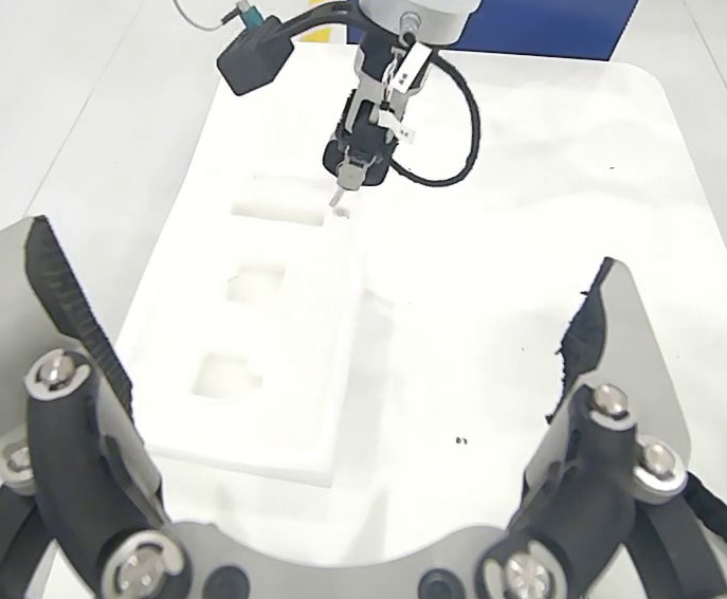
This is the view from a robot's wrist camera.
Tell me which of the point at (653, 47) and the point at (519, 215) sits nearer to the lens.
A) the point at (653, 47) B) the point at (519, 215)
B) the point at (519, 215)
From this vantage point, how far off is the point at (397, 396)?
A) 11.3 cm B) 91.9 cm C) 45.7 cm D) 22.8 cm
C) 45.7 cm
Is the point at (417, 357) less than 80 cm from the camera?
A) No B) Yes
B) Yes
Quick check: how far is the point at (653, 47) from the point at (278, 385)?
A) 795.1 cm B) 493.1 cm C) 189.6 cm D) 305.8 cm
C) 189.6 cm
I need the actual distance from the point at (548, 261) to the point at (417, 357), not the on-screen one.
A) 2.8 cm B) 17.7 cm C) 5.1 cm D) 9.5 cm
B) 17.7 cm
